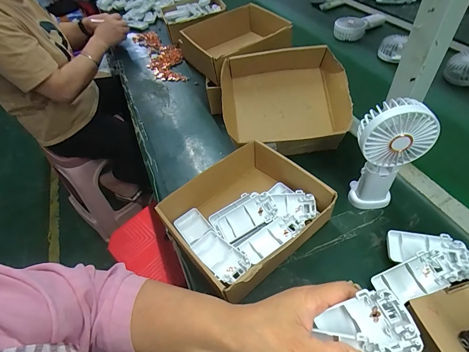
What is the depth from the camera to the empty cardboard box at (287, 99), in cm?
54.8
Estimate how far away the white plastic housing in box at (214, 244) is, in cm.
42.6
